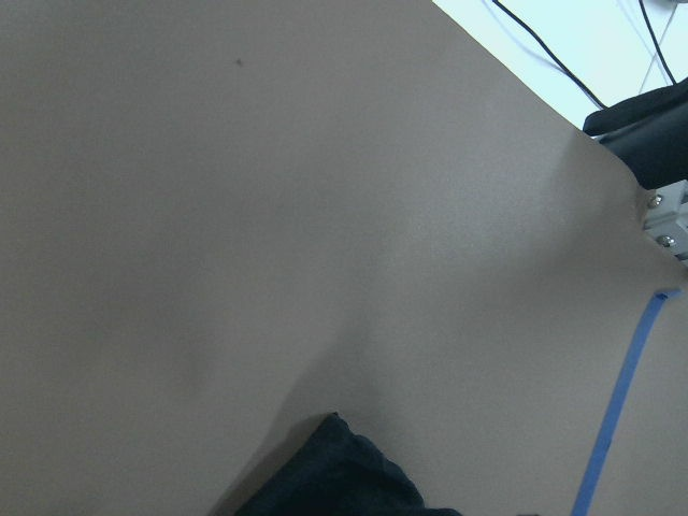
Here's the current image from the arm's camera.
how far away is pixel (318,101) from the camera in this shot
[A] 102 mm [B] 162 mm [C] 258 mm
[C]
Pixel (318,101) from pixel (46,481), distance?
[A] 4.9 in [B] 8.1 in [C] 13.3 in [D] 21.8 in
[B]
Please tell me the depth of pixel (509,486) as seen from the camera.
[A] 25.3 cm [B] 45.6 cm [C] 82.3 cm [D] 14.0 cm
[A]
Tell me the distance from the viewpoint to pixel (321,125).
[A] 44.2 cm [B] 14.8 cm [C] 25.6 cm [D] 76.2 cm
[C]
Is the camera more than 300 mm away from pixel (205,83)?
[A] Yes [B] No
[B]
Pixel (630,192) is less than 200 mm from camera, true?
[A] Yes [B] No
[B]
